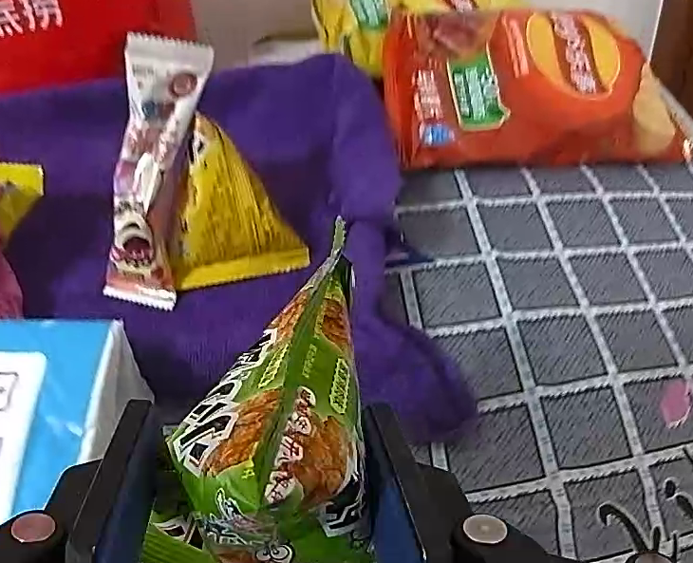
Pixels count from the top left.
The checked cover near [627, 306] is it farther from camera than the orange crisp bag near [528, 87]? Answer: no
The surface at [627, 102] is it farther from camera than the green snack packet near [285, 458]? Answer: yes
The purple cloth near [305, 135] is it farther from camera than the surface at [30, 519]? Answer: yes
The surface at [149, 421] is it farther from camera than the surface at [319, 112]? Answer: no
